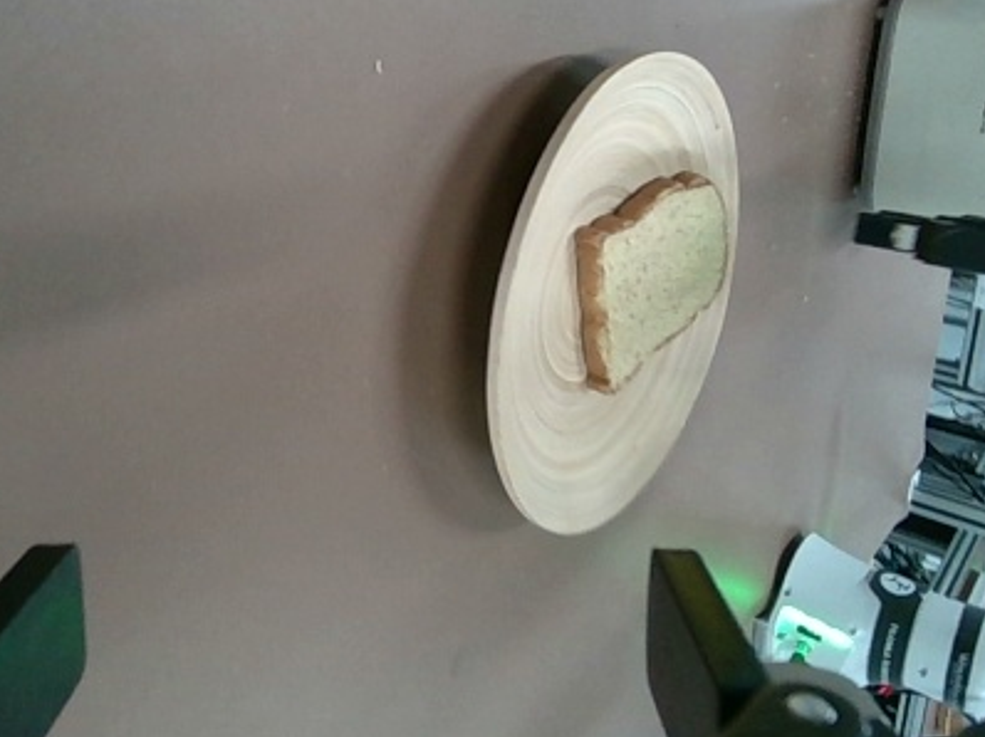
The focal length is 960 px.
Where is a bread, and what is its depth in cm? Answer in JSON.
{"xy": [652, 258], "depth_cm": 61.0}
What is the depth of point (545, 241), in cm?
53.0
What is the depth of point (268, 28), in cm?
38.6
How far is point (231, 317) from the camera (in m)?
0.399
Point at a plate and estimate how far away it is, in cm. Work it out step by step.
Pixel: (580, 453)
Edge pixels: (557, 532), (668, 53)
Size in the image = sqrt((668 - 557)^2 + (532 - 53)^2) = 492 px
Real size: about 29.4 cm
Depth = focal length * real size / size in the image = 960 * 29.4 / 492 = 57.4 cm
